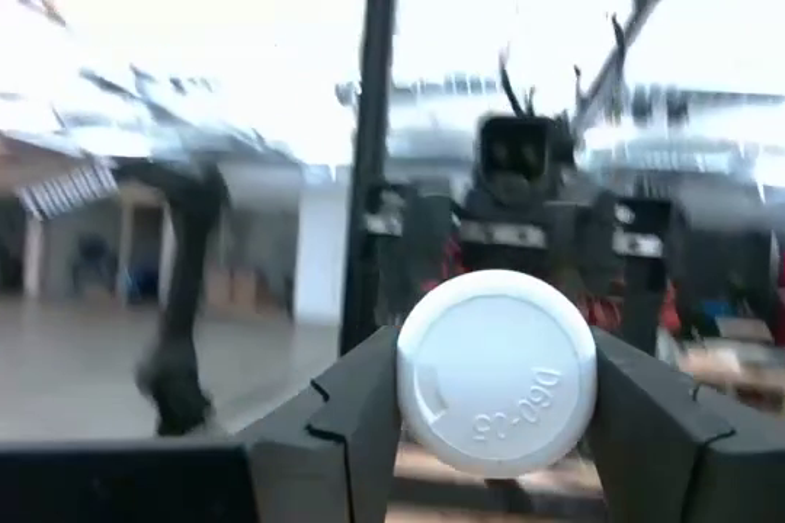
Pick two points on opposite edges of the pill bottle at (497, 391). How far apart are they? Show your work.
True span ~ 4.1 cm
Endpoints: (497, 270), (497, 478)
Span in the image = 478 - 270 = 208 px
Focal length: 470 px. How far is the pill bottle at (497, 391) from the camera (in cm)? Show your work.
Depth = focal length * true span / span in the image = 470 * 4.1 / 208 = 9.3 cm
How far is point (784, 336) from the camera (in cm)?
347.1
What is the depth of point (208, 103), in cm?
402.0
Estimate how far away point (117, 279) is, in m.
4.700
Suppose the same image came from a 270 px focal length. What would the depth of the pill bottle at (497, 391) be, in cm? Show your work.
Depth = focal length * true span / span in the image = 270 * 4.1 / 208 = 5.3 cm
